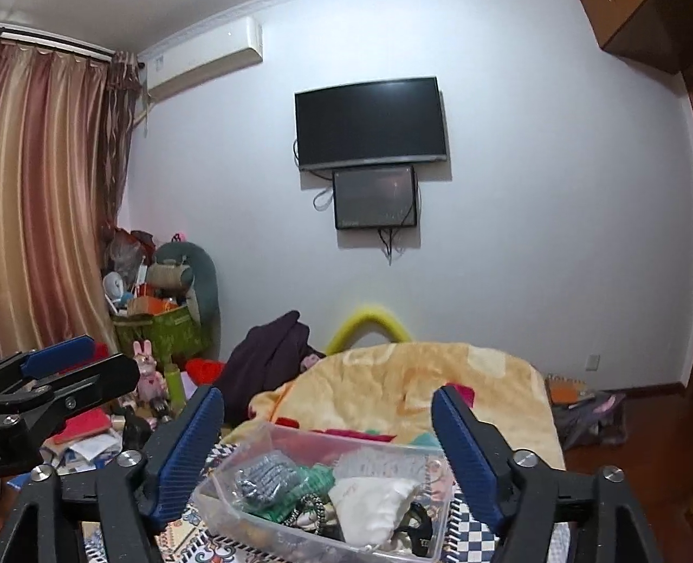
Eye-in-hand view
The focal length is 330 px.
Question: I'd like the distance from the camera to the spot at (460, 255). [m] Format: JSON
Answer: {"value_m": 1.58}

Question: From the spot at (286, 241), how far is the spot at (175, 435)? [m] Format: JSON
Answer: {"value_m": 1.75}

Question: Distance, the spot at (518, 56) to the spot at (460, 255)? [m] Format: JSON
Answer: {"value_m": 1.17}

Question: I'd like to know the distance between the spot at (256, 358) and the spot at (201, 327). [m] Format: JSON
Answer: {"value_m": 1.00}

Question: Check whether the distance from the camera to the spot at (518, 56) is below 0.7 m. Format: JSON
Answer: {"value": false}

